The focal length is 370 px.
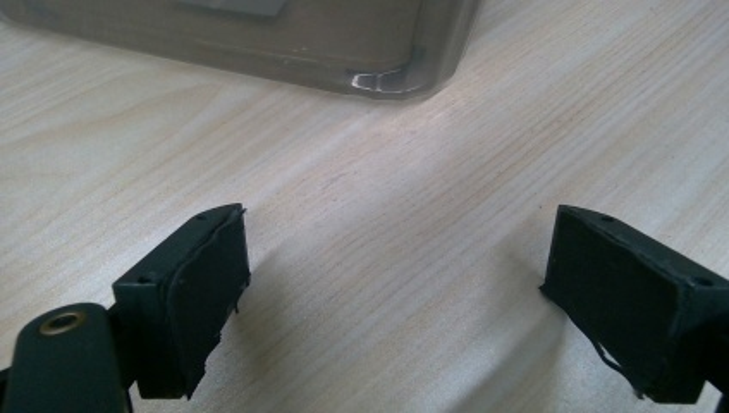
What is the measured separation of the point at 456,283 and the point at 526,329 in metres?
0.021

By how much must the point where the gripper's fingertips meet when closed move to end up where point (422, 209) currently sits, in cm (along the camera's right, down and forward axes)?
(0.8, -0.7, 0.0)

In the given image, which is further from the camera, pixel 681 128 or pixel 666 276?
pixel 681 128

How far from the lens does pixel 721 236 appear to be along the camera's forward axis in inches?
4.25

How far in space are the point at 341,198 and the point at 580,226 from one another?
6.5 centimetres

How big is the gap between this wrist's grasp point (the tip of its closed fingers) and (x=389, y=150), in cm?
2.8

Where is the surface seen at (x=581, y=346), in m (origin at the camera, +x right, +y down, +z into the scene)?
(0.055, 0.036, 0.095)

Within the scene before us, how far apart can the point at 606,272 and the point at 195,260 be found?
79mm

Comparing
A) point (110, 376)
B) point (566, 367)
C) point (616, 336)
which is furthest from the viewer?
point (566, 367)

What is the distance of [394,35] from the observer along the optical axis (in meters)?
0.149

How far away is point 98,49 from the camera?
148 mm

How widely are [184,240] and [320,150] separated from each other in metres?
0.060

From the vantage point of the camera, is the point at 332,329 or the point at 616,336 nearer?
the point at 616,336

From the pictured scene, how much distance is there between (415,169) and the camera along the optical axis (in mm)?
120

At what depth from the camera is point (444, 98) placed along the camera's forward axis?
0.134 meters

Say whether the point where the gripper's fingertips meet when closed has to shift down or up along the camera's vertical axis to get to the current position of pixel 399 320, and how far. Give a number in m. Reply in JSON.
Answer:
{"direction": "down", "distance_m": 0.023}

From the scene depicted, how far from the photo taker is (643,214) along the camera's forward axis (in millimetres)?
112

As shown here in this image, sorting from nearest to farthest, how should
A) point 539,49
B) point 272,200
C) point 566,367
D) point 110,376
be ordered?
point 110,376 < point 566,367 < point 272,200 < point 539,49

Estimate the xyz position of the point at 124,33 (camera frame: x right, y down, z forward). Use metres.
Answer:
(-0.098, -0.071, 0.151)

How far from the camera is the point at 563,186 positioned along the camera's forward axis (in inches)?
4.58

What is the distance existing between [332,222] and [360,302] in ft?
0.082

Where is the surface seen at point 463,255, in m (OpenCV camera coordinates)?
(0.028, 0.014, 0.106)

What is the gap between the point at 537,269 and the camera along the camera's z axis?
104 mm

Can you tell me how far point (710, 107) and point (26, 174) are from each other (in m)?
0.233

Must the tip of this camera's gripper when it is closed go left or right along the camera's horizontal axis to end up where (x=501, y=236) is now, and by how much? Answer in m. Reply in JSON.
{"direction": "right", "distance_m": 0.030}

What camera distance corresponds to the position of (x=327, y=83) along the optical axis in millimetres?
137

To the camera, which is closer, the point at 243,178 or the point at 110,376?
the point at 110,376
